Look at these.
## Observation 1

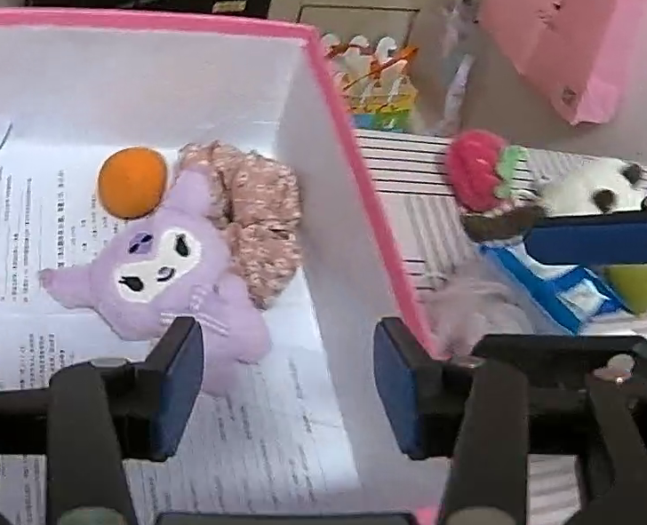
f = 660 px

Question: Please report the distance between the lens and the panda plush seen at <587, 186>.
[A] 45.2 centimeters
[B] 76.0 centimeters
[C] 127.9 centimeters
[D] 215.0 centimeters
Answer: [A] 45.2 centimeters

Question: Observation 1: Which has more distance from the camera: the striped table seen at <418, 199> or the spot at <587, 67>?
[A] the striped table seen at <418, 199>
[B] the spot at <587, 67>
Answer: [B] the spot at <587, 67>

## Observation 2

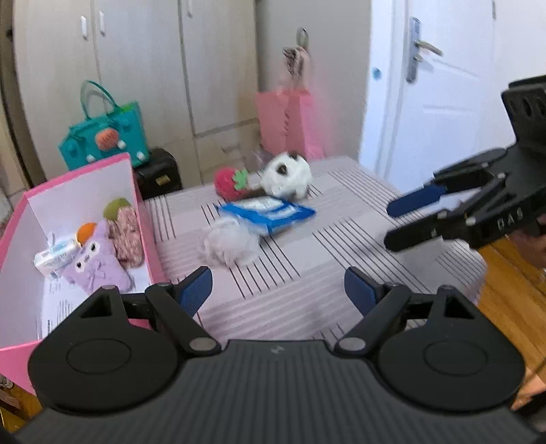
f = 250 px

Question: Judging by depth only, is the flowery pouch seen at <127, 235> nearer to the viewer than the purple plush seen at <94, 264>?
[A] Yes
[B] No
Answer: [B] No

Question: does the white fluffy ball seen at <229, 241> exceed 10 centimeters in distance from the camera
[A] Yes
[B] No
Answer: [A] Yes

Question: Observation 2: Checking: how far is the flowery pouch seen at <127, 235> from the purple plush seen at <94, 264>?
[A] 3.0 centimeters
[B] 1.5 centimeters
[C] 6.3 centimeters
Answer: [C] 6.3 centimeters

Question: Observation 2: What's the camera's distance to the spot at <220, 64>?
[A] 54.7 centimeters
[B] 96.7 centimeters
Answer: [B] 96.7 centimeters

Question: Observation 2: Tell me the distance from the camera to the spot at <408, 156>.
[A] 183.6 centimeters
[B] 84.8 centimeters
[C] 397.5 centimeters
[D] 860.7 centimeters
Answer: [B] 84.8 centimeters

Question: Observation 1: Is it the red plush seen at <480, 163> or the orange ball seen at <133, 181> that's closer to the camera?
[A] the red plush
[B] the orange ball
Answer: [B] the orange ball

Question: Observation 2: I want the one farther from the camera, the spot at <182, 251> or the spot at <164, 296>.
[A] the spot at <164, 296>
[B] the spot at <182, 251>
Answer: [B] the spot at <182, 251>

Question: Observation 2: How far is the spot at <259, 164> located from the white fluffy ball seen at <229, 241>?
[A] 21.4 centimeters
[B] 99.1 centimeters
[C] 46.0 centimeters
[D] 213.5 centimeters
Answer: [B] 99.1 centimeters

